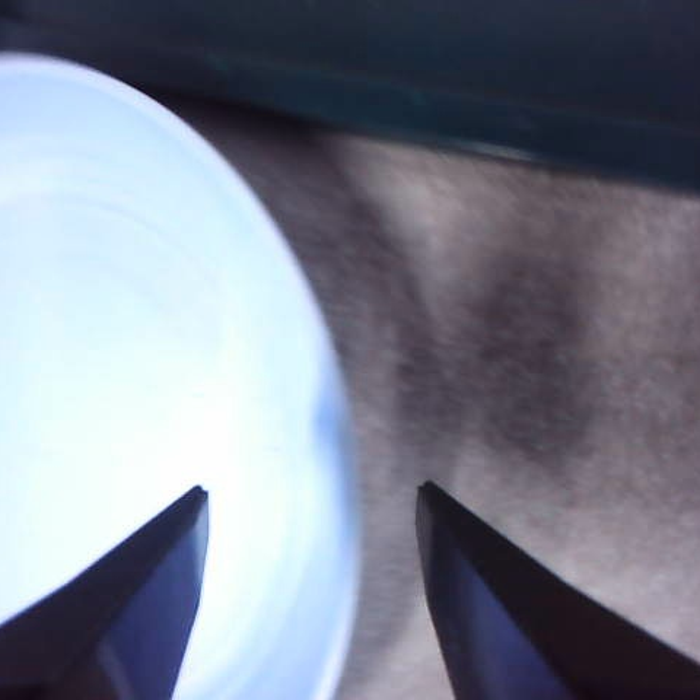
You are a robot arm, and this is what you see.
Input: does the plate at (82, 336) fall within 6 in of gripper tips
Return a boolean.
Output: True
